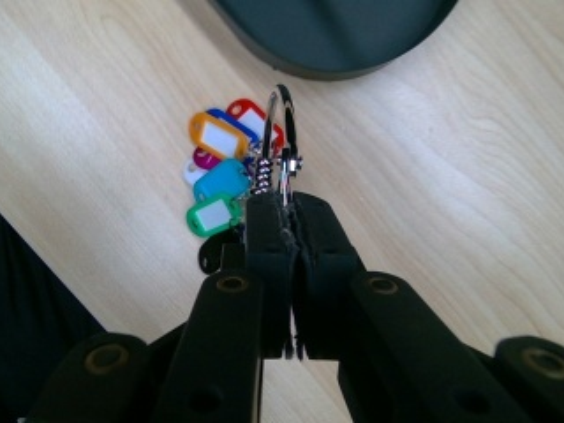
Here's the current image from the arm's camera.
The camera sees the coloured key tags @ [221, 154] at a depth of twenty-four centimetres.
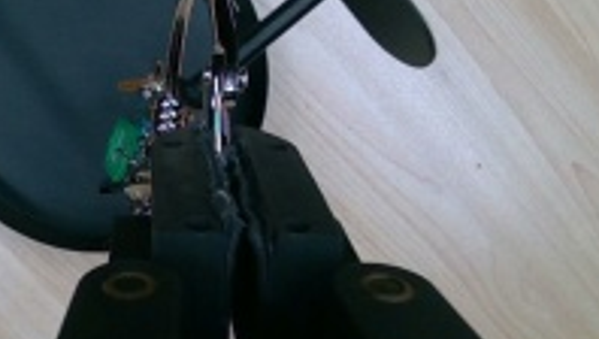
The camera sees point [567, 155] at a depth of thirty-eight centimetres.
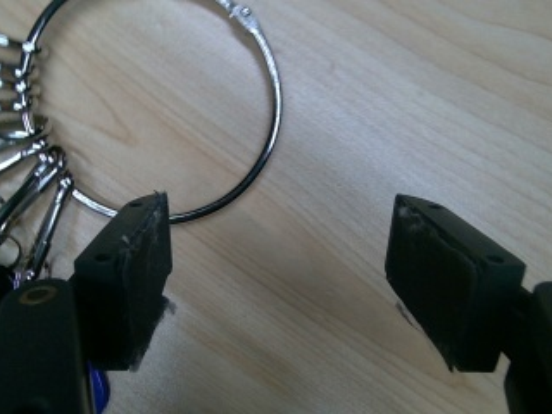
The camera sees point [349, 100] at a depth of fourteen centimetres.
